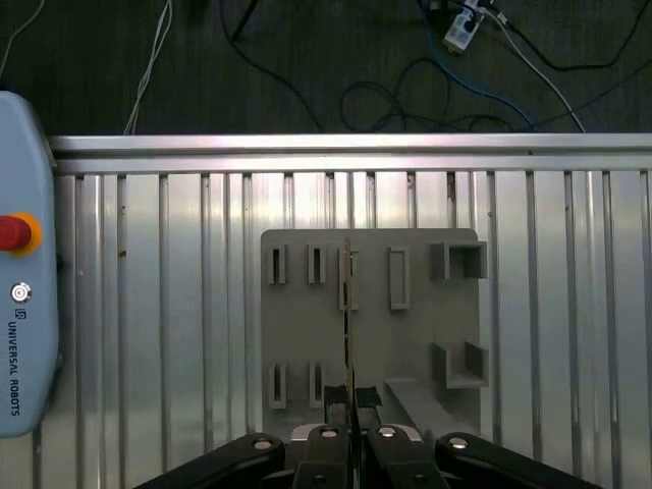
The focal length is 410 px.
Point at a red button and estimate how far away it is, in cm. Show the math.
Pixel: (14, 229)
Endpoints: (15, 217), (15, 250)
Apparent size = 250 - 217 = 33 px
Real size ≈ 2.6 cm
Distance from the camera = focal length * real size / apparent size = 410 * 2.6 / 33 = 32.3 cm
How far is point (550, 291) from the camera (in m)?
0.397
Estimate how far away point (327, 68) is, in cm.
124.8
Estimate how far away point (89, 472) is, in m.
0.375
